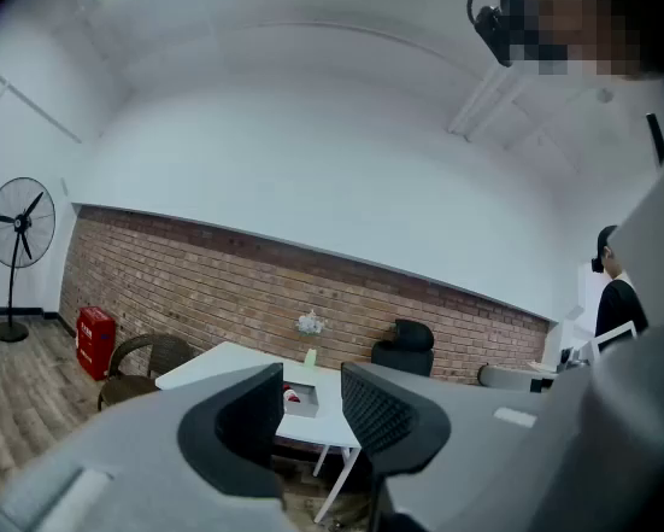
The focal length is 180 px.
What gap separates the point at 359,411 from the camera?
0.088m

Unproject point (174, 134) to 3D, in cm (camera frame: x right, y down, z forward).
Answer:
(-128.7, -114.4, 101.7)

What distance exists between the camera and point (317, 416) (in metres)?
0.517

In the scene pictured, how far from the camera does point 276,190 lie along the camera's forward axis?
1031 mm

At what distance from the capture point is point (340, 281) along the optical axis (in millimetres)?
1136

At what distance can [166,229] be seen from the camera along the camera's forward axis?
103.5 centimetres

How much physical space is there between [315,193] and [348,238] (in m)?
0.340

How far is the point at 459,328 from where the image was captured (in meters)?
1.196

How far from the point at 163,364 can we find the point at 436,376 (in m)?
1.880

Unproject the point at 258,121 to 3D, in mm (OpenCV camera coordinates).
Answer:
(-525, -1104, 1107)

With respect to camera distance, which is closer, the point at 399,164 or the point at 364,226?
the point at 364,226

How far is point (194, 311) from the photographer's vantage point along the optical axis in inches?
38.46

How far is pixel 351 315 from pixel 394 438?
107.9 centimetres

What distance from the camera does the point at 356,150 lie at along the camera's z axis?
1153mm

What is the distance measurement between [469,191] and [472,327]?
1.069 metres

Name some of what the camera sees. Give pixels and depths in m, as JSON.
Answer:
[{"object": "bottle", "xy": [288, 392], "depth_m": 0.561}]

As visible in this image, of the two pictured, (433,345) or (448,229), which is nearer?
(433,345)
